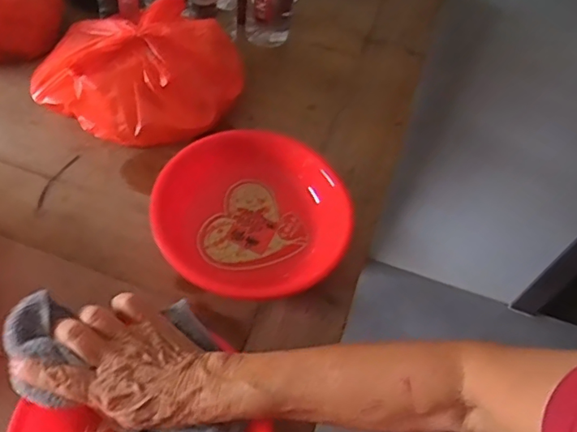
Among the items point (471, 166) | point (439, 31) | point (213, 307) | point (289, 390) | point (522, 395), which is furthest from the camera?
point (471, 166)

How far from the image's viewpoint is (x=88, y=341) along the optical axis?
403 mm

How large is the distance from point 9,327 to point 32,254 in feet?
0.354

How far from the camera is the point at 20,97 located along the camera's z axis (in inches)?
23.80

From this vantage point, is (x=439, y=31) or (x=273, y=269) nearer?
(x=273, y=269)

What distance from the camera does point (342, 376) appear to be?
373 mm

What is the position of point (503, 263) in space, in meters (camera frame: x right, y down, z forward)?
(0.599, 0.132, 1.552)

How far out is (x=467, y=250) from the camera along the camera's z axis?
153.3 centimetres

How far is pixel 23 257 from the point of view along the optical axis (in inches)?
19.17

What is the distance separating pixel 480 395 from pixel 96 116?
44.8cm

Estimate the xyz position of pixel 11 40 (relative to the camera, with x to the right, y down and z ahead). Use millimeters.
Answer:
(-322, -205, 603)

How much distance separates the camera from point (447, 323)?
149.1 centimetres

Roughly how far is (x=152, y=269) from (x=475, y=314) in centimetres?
118.6

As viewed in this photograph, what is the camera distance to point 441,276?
161.3 cm

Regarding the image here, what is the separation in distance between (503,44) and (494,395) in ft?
2.556

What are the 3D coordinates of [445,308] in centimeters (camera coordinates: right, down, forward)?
(42.4, 25.2, 149.9)

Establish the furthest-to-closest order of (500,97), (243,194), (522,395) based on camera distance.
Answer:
(500,97), (243,194), (522,395)

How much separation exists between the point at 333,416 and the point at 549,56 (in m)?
0.796

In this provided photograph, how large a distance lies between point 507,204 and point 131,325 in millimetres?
1198

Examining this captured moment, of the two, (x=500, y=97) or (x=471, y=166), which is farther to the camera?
(x=471, y=166)

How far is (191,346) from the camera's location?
16.86 inches

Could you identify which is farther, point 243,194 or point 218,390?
point 243,194

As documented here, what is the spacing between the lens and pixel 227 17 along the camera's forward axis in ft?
2.229
